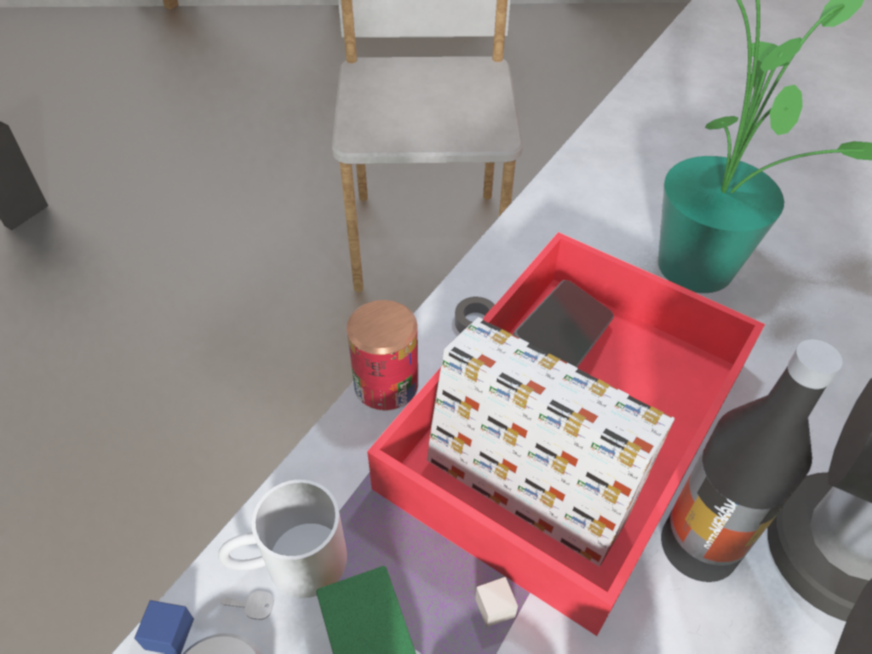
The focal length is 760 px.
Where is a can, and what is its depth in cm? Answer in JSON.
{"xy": [384, 354], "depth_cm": 76.7}
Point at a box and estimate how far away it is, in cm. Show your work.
Position in the image: (542, 438)
Edges: (437, 389), (639, 493)
Span in the image = √((639 - 437)² + (493 - 389)²) = 227 px
Actual span ≈ 20.5 cm
Distance = focal length × actual span / span in the image = 760 × 20.5 / 227 = 68.6 cm
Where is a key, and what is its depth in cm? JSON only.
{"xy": [254, 605], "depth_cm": 70.3}
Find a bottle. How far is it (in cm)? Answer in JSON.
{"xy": [748, 470], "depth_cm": 58.2}
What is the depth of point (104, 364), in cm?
189.3
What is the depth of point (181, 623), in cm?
66.8
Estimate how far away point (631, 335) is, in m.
0.917
